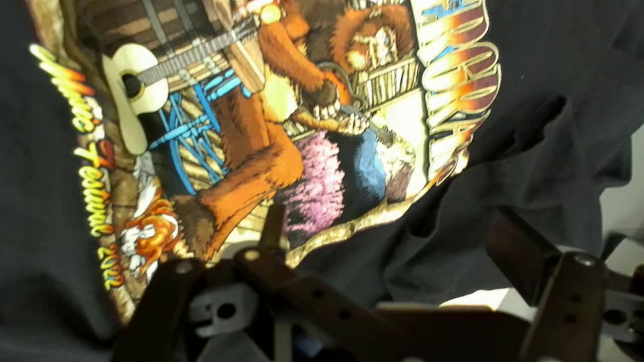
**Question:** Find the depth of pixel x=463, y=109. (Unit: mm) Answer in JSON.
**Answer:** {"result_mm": 276}

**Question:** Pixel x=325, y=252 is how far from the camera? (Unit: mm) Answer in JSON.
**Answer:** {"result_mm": 299}

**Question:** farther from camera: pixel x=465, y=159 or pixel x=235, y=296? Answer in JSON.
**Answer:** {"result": "pixel x=465, y=159"}

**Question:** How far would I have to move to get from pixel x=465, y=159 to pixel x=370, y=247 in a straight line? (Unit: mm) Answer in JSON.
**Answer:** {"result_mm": 107}

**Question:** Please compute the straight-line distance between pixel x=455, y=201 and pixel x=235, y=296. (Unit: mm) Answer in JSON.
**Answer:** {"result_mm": 251}

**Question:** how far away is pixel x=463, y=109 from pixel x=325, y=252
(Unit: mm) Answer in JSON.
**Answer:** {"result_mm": 153}

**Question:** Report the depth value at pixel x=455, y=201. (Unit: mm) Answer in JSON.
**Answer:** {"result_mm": 318}

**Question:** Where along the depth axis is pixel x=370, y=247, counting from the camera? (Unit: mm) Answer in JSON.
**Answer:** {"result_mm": 310}

